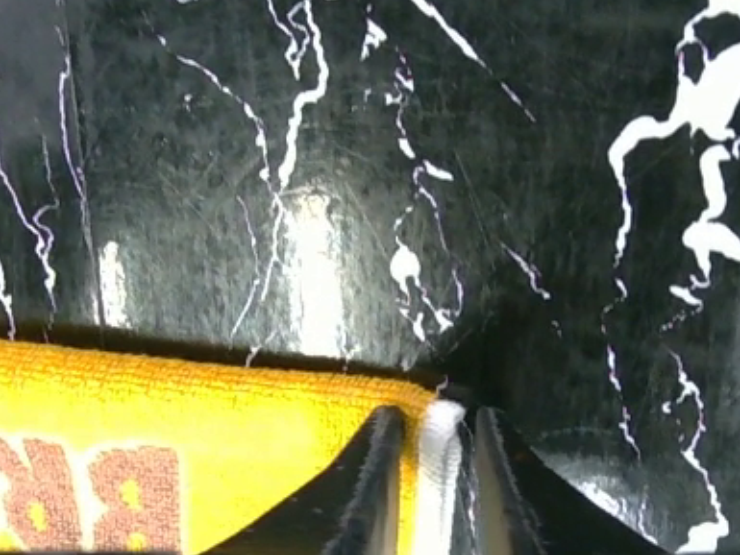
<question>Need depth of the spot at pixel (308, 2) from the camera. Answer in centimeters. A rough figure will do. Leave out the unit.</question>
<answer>14</answer>
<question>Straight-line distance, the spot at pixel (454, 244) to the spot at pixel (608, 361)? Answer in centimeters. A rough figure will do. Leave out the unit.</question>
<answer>4</answer>
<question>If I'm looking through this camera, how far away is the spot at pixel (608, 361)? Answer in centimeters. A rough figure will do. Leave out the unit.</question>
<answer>14</answer>
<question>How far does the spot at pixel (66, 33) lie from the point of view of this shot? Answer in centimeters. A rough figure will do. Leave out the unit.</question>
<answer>15</answer>
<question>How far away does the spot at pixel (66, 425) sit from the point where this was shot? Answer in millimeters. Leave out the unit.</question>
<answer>166</answer>
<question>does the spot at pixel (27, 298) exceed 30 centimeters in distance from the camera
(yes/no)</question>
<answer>No.</answer>
